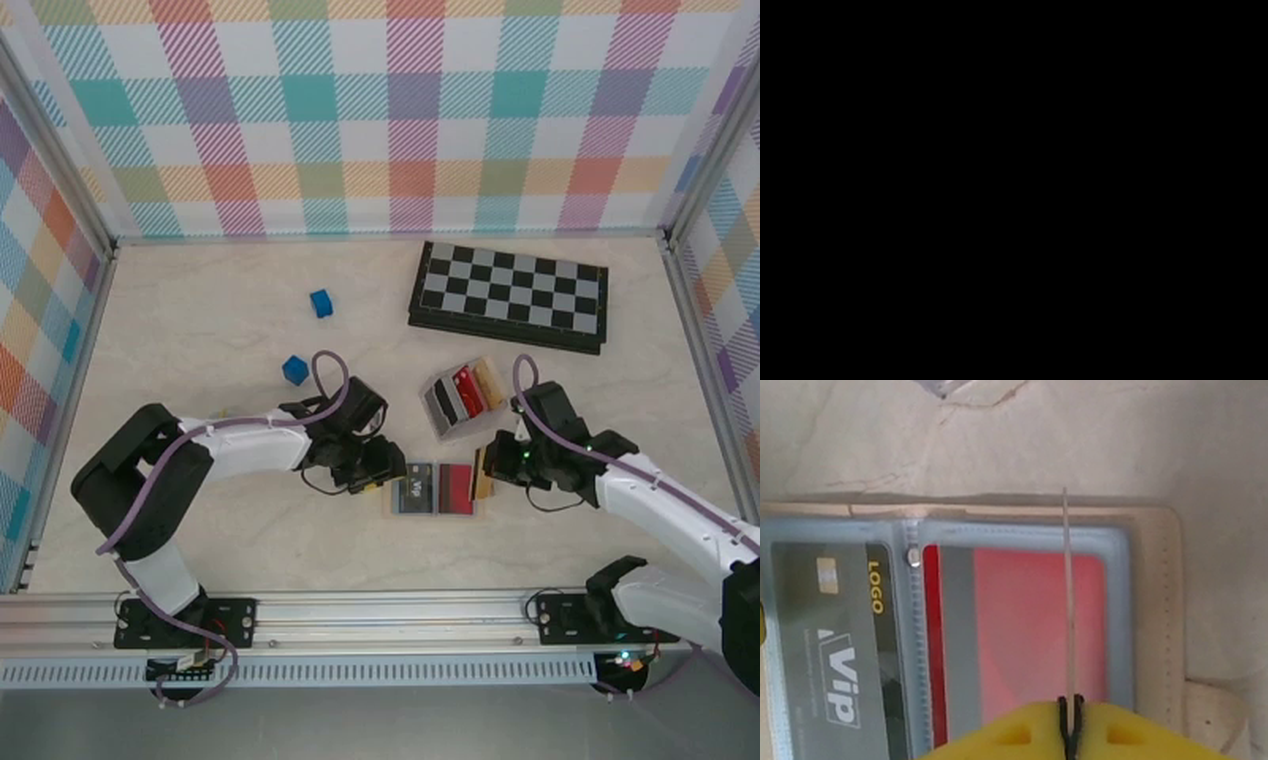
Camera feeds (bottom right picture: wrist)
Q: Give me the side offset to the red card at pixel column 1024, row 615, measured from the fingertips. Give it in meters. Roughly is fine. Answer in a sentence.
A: The horizontal offset in the image from the tool tip to the red card at pixel column 1024, row 615 is 0.01 meters left.
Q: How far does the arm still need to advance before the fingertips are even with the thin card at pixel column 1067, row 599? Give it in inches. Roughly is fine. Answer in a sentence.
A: In the gripper's forward direction, the gap from the tips to the thin card at pixel column 1067, row 599 measures 2 inches.
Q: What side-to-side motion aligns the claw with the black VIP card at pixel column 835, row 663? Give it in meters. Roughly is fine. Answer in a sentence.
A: The left-right offset of the black VIP card at pixel column 835, row 663 with respect to the end effector is 0.07 meters left.
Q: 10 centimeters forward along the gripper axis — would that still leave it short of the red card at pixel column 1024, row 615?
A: no
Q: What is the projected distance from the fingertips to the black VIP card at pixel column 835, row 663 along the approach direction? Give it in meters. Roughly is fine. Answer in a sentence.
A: The gripper's remaining advance to be level with the black VIP card at pixel column 835, row 663 is 0.08 meters.
